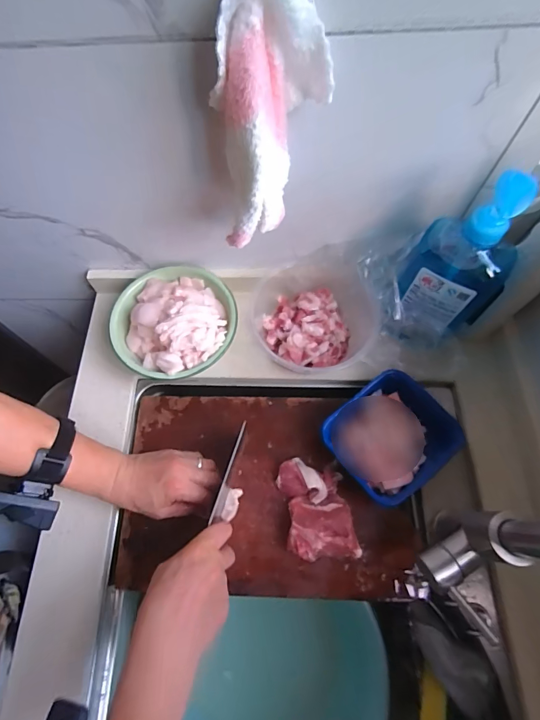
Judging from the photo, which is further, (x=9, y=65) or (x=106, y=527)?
(x=106, y=527)

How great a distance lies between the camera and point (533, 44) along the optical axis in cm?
31.0

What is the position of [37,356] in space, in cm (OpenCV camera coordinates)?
(-59.1, -1.2, 92.6)

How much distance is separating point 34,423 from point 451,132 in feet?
1.67

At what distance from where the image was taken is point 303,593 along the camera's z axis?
0.47 m

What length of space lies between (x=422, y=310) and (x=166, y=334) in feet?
1.07

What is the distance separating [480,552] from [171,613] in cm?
30.8

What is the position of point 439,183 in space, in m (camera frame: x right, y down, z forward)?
(0.187, -0.199, 0.436)

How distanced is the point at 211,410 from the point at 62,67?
16.57 inches

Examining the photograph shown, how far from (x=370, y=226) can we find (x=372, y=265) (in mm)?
49

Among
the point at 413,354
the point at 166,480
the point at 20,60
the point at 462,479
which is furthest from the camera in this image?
the point at 462,479

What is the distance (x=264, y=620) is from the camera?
25.02 inches

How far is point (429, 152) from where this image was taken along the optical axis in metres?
0.40

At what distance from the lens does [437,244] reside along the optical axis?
16.79 inches

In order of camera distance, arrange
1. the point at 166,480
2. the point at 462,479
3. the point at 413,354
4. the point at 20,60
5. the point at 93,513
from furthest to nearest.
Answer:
the point at 462,479, the point at 413,354, the point at 93,513, the point at 166,480, the point at 20,60

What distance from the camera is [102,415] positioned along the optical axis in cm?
53.0

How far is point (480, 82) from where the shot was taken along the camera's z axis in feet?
1.10

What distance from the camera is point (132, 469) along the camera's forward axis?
451 millimetres

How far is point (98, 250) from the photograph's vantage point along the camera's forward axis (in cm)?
53.1

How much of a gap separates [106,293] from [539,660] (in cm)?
71.7

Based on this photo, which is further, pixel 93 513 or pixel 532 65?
pixel 93 513

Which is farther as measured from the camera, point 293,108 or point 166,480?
point 166,480

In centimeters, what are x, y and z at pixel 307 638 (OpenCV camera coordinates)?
(5.2, 41.6, 61.0)
